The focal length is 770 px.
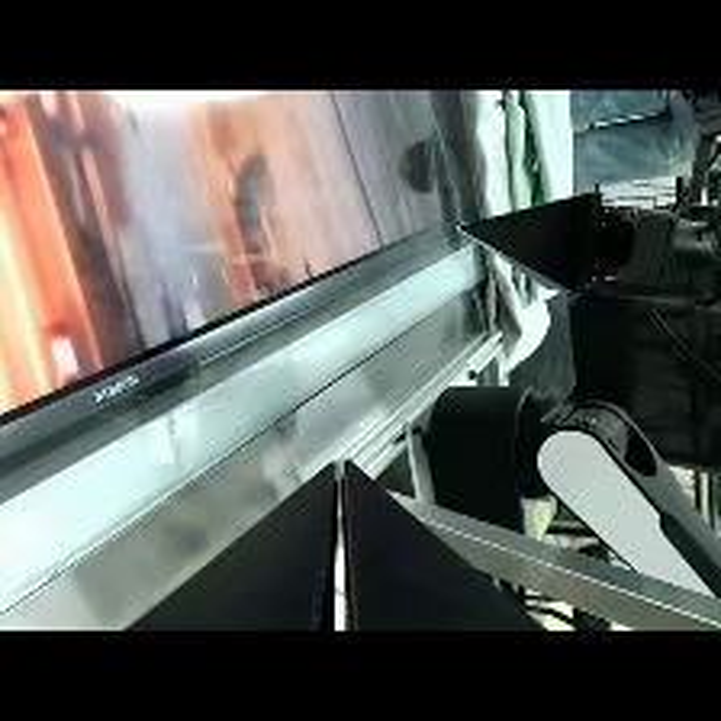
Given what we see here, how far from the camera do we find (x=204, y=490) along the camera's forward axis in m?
0.41

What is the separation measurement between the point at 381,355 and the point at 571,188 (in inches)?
14.88

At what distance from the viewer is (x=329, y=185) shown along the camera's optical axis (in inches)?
20.85

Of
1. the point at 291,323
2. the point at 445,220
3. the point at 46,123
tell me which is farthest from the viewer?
the point at 445,220

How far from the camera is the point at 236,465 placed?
1.433 feet

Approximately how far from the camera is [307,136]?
0.50 m

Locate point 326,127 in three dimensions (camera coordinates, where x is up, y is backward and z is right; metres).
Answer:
(0.166, -0.523, -0.006)

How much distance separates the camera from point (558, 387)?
1047mm

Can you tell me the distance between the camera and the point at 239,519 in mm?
439

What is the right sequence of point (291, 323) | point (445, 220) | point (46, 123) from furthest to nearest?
1. point (445, 220)
2. point (291, 323)
3. point (46, 123)

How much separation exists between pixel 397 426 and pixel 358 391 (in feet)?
0.16

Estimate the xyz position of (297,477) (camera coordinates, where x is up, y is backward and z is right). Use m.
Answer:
(-0.067, -0.493, -0.024)

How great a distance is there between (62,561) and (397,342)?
35.2 cm

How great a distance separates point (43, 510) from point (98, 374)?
0.07 m

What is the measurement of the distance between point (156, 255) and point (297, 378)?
142 millimetres

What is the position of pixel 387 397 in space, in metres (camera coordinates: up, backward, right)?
(-0.019, -0.605, 0.040)

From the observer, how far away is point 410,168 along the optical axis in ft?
2.10

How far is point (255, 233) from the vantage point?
458mm

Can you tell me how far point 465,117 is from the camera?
734 mm

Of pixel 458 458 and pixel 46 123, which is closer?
pixel 46 123

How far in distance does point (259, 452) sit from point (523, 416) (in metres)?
0.24

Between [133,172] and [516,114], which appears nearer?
[133,172]

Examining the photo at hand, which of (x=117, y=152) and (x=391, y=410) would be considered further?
(x=391, y=410)
